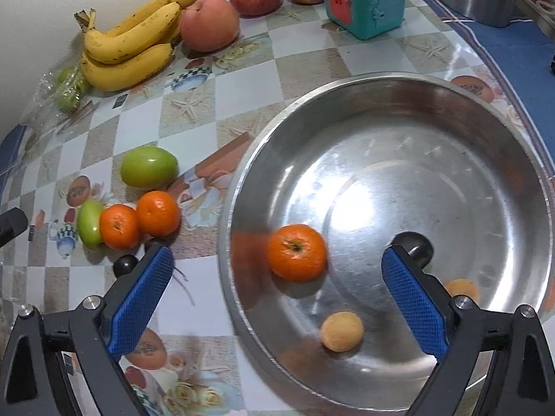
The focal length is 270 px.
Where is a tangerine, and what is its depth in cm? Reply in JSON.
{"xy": [297, 253], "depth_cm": 14.8}
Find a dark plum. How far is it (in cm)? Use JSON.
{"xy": [421, 245], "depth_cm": 13.5}
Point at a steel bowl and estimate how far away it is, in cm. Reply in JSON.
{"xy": [492, 144], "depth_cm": 15.1}
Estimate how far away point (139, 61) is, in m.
0.285
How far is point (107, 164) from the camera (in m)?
0.259
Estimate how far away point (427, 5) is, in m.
0.257
